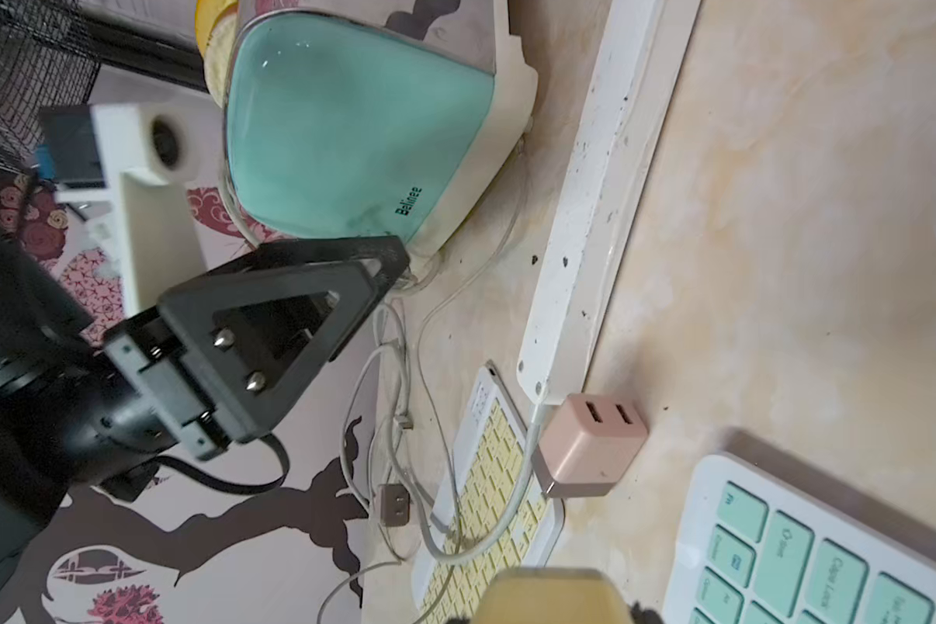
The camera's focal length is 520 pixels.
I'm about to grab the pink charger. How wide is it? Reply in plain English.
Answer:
It's about 4.4 cm across.
